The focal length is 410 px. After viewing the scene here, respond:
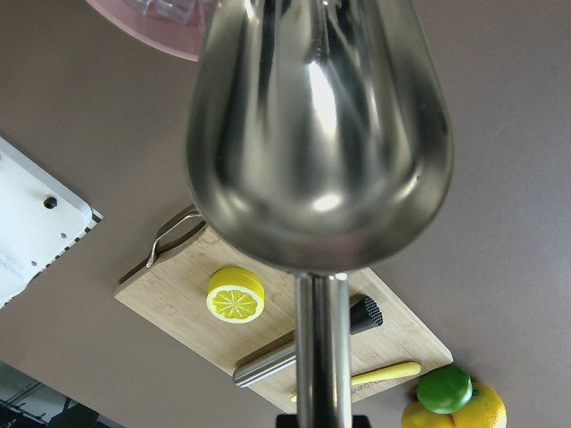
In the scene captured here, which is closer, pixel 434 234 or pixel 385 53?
pixel 385 53

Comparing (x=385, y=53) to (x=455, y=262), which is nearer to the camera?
(x=385, y=53)

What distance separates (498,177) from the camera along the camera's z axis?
370mm

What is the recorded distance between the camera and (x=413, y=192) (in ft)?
0.372

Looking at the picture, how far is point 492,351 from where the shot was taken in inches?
19.79

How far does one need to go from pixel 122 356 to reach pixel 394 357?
0.347 m

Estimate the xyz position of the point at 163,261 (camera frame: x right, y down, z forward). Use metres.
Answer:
(-0.125, 0.050, 0.421)

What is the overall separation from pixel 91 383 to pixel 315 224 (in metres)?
0.595

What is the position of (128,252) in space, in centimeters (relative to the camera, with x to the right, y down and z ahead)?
(-16.8, 4.3, 43.9)

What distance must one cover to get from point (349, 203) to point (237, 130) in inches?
1.36

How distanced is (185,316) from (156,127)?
8.67 inches

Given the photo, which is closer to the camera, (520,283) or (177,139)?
(177,139)

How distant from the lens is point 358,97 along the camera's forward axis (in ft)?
0.332

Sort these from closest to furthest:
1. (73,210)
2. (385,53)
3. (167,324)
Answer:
(385,53), (73,210), (167,324)

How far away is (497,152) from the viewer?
356 millimetres

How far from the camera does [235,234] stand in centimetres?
11.9

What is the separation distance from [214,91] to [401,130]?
50mm

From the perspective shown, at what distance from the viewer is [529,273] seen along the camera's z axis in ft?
1.413

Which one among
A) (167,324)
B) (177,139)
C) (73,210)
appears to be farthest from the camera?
(167,324)

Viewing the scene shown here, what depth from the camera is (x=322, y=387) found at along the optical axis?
0.123m

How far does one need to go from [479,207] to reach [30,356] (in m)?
0.579

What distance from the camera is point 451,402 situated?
482 mm

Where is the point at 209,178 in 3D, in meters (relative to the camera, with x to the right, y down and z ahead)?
(-0.022, -0.010, 0.115)
